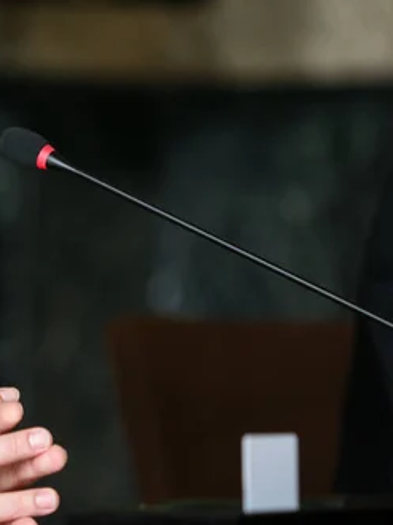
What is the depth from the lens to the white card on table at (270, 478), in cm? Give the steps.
Opposite edges: (270, 433), (270, 512)
True size parallel to the image plane ~ 5.5 cm
Apparent size = 512 - 433 = 79 px
Focal length ~ 5080 px
Depth = focal length * true size / apparent size = 5080 * 5.5 / 79 = 353.7 cm
